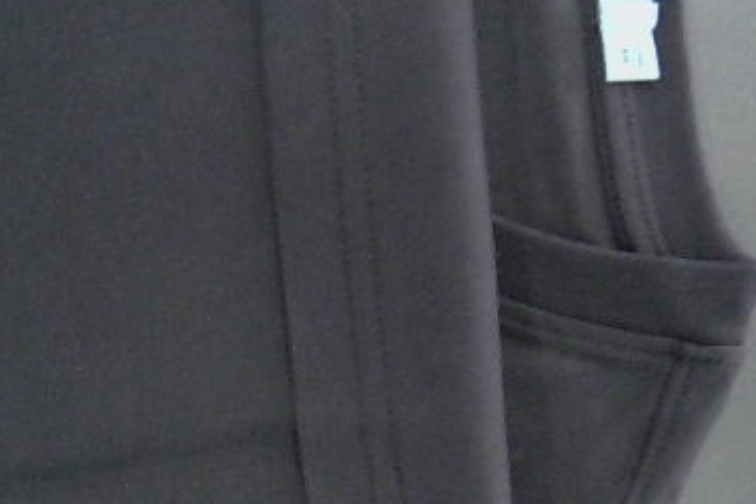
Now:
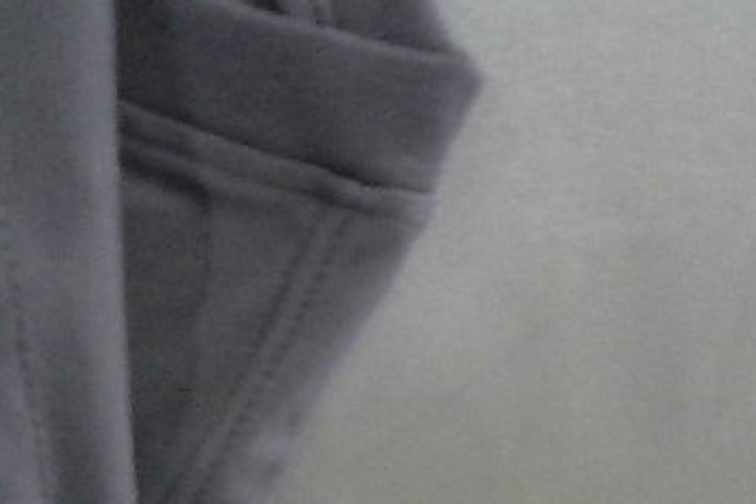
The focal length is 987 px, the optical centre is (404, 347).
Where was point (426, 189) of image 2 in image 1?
[739, 343]
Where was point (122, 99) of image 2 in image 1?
[543, 310]
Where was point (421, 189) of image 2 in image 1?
[736, 343]
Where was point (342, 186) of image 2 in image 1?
[686, 347]
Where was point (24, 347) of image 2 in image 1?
[513, 459]
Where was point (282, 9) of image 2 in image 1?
[635, 249]
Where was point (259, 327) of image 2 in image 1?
[644, 438]
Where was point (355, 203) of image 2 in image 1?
[696, 357]
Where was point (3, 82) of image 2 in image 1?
[492, 312]
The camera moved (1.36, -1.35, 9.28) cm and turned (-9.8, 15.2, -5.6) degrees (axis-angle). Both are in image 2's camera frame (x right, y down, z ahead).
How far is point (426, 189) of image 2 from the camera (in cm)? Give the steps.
Same point in image 1: (739, 343)
Lens distortion: small
Corrected for the turn = (739, 343) rotated by (9.8, -15.2, 5.6) degrees = (474, 195)
Parallax in x = 474 - 426 = 48 px
Pixels from centre = 474 - 404 = 70 px
Depth = (focal length · move right - pixels from centre · move ahead) / parallax = (987 · 1.36 - 70 · 9.28) / 48 = (1342.32 - 649.6) / 48 = 692.72 / 48 = 14.4 cm
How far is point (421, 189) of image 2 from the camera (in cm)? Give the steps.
Same point in image 1: (736, 343)
Lens distortion: small
Corrected for the turn = (736, 343) rotated by (9.8, -15.2, 5.6) degrees = (472, 195)
Parallax in x = 472 - 421 = 51 px
Pixels from centre = 472 - 404 = 68 px
Depth = (focal length · move right - pixels from centre · move ahead) / parallax = (987 · 1.36 - 68 · 9.28) / 51 = (1342.32 - 631.04) / 51 = 711.28 / 51 = 13.9 cm
